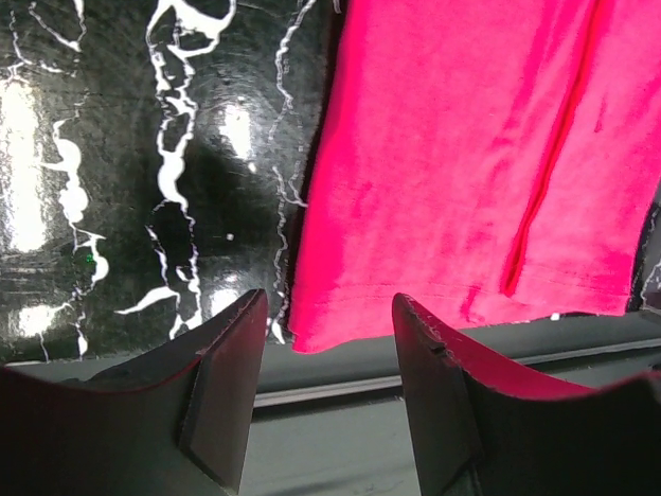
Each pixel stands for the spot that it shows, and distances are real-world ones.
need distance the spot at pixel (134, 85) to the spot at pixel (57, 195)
Around 1.8 inches.
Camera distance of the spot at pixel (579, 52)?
It's roughly 8.2 inches from the lens.
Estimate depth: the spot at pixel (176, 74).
The camera is 5.8 inches from the spot at pixel (176, 74).
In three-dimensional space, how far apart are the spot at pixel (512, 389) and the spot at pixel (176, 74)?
About 5.6 inches.
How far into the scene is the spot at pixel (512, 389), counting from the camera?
Estimated at 2.6 inches.
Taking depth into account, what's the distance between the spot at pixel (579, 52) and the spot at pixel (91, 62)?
They're about 8.7 inches apart.
